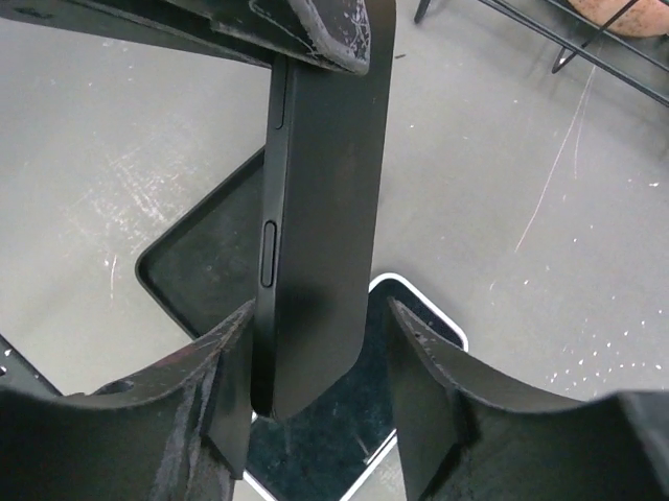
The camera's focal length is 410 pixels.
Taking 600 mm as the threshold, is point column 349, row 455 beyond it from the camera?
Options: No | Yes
No
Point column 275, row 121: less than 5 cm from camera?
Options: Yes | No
No
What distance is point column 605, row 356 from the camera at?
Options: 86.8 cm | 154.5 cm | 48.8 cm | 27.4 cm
27.4 cm
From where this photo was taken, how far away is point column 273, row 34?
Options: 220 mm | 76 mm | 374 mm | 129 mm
76 mm
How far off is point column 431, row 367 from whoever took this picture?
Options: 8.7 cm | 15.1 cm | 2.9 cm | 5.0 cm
8.7 cm
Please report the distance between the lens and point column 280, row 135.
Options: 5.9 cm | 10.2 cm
10.2 cm
